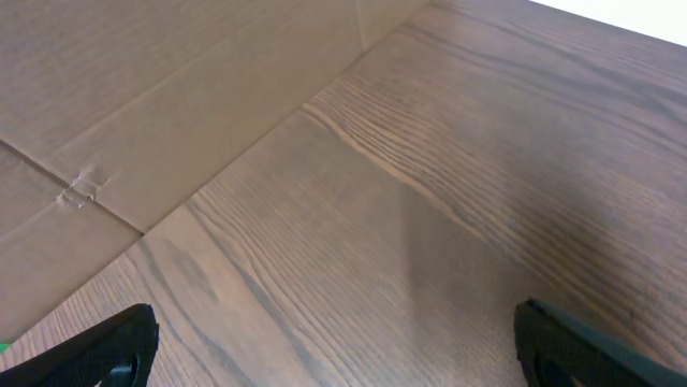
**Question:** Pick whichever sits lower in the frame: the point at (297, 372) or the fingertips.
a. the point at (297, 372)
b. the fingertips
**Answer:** a

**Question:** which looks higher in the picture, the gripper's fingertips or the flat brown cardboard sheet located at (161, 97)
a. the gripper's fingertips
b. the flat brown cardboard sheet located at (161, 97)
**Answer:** b

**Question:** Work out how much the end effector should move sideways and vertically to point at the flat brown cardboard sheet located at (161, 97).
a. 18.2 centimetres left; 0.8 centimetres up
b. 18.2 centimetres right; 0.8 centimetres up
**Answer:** a

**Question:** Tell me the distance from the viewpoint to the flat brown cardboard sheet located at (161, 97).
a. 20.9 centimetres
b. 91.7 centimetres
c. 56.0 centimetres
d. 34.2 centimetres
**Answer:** d

